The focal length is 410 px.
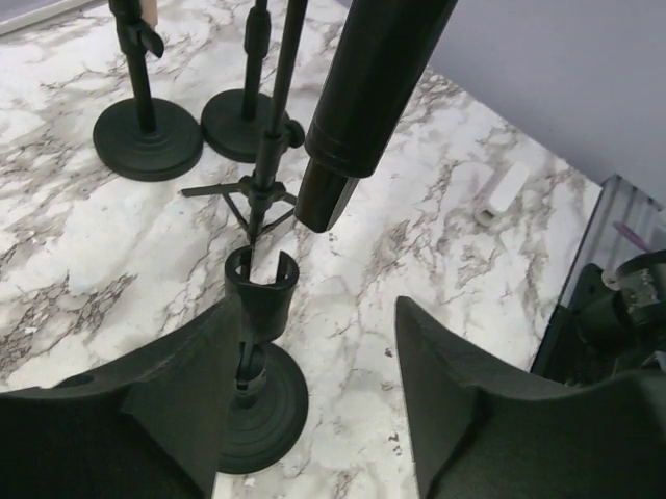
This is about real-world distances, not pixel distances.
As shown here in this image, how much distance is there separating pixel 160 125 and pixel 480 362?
1.503 ft

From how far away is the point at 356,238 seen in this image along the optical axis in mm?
471

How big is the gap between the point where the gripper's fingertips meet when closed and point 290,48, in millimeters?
166

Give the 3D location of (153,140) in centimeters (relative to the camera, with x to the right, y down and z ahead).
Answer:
(-19.7, -12.3, 43.7)

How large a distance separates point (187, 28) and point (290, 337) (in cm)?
45.9

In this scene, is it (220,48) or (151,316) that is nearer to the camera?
(151,316)

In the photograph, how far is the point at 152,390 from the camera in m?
0.075

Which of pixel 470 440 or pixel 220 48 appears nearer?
pixel 470 440

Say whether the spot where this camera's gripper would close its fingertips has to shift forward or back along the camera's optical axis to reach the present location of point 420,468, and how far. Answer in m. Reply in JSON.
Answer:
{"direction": "back", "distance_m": 0.049}

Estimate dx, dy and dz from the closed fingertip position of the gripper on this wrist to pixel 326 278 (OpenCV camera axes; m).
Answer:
(-0.004, 0.006, 0.287)

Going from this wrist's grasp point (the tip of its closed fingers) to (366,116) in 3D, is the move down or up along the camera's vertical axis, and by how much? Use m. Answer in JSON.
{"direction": "up", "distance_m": 0.068}

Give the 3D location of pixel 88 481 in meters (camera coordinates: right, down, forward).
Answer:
(-0.037, 0.034, 0.061)

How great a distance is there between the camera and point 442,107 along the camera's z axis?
62.7 centimetres

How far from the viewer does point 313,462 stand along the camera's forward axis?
0.350 meters

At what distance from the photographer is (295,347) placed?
0.393 m

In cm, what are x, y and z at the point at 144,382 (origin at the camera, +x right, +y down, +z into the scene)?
(-3.5, 2.3, 7.4)

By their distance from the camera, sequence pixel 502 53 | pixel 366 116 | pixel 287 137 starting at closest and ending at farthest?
1. pixel 366 116
2. pixel 287 137
3. pixel 502 53

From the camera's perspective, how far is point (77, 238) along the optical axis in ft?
1.266

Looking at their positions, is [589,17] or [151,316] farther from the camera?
[589,17]

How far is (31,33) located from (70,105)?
0.407 feet

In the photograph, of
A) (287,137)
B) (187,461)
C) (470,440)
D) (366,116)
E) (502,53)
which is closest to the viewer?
(470,440)

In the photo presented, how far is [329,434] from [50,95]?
472 mm

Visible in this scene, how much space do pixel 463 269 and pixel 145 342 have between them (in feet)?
1.158

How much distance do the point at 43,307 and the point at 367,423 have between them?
30.6cm

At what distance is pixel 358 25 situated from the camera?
0.438 ft

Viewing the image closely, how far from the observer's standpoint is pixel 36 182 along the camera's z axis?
1.317ft

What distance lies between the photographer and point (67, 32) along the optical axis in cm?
50.2
